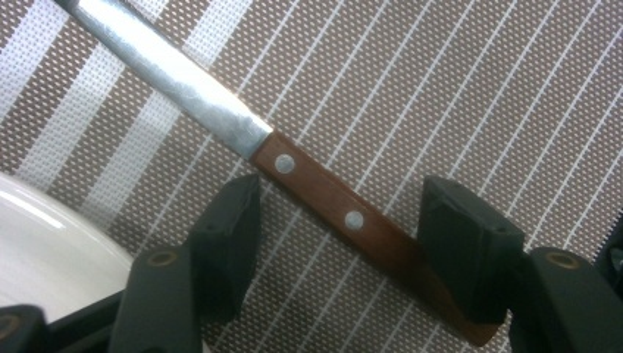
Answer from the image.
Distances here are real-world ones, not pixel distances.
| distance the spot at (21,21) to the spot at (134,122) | 4.8 centimetres |
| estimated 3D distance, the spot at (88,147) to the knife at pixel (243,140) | 5.2 centimetres |
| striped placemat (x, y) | (476,88) |
